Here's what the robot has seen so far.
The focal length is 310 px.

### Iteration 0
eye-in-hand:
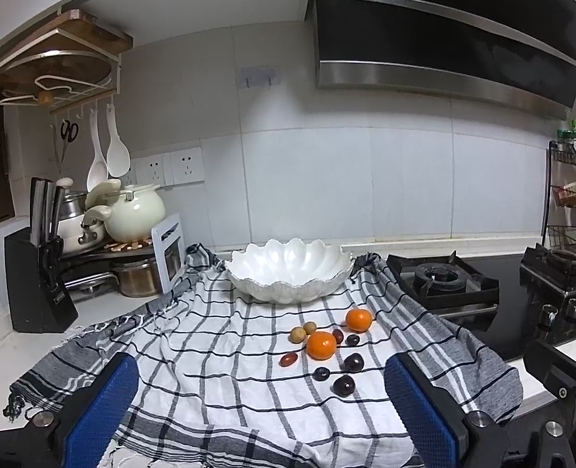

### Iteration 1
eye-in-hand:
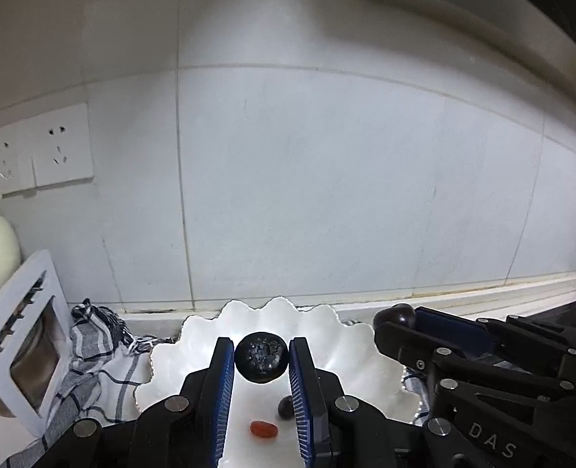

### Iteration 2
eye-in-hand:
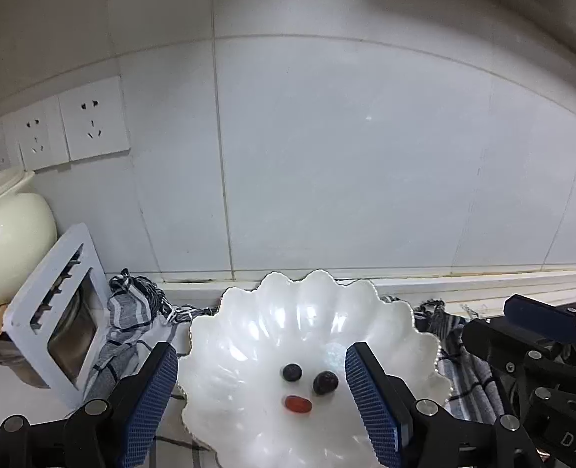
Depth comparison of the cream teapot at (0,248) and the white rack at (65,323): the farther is the white rack.
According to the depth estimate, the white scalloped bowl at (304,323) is 15.1 inches from the camera.
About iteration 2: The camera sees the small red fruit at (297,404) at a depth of 11.2 inches.
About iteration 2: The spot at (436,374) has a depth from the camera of 10.8 inches.
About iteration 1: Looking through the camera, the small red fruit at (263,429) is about 10.4 inches away.
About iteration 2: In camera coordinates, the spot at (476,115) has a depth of 12.3 inches.
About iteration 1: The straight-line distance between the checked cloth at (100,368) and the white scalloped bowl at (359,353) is 13.0 inches.
